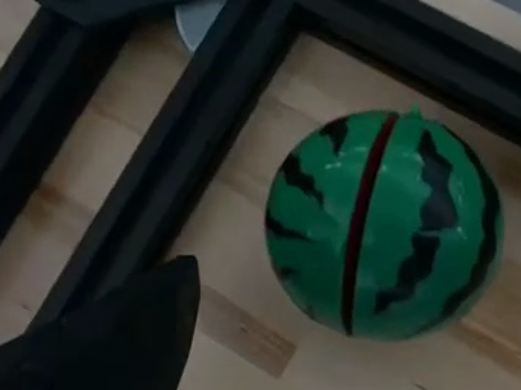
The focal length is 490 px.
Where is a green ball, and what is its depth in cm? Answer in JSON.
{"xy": [385, 222], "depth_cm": 10.9}
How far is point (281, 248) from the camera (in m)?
0.122
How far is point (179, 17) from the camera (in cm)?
16.3
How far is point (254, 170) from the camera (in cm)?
17.6
